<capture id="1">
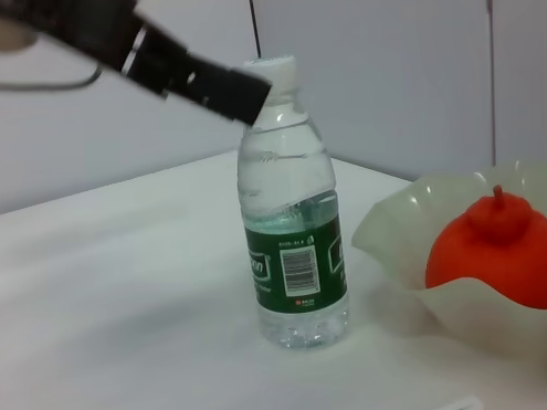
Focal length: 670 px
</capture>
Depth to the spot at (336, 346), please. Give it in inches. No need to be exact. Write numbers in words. Seventeen inches.
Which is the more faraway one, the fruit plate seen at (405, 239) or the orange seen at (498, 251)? The fruit plate.
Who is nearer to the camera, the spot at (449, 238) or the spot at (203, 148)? The spot at (449, 238).
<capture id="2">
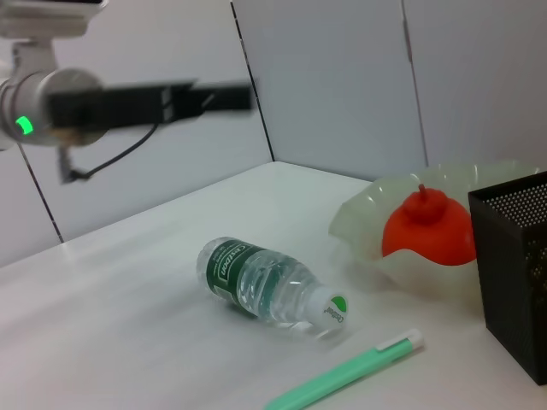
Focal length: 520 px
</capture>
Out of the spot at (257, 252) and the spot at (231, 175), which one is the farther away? The spot at (231, 175).
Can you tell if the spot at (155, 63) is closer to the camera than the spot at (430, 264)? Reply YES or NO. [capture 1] YES.
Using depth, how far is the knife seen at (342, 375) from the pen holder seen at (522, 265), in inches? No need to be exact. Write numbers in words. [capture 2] Six inches.
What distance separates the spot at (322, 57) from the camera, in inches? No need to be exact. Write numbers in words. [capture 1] Thirty-one inches.
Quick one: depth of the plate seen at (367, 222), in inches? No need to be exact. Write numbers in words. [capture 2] Twenty-one inches.
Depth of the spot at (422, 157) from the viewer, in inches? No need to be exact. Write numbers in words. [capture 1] Twenty-seven inches.
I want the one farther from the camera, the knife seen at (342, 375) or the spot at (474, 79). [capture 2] The spot at (474, 79).
